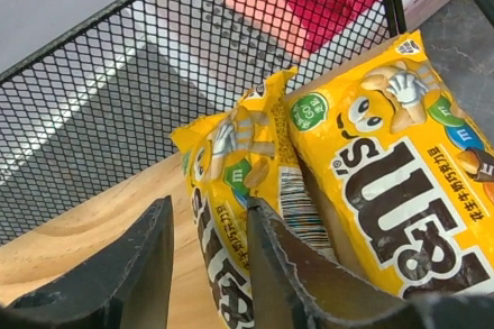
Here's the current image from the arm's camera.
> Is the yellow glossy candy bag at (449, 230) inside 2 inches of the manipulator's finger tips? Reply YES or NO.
NO.
